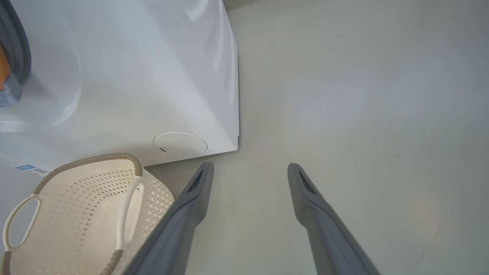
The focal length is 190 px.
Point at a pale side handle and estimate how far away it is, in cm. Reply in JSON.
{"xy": [121, 243], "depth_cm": 23.5}
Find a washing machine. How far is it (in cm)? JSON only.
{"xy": [119, 71], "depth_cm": 22.3}
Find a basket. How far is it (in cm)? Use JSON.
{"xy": [104, 201], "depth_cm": 45.5}
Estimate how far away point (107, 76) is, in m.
0.23
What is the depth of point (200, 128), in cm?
32.9
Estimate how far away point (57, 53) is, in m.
0.21
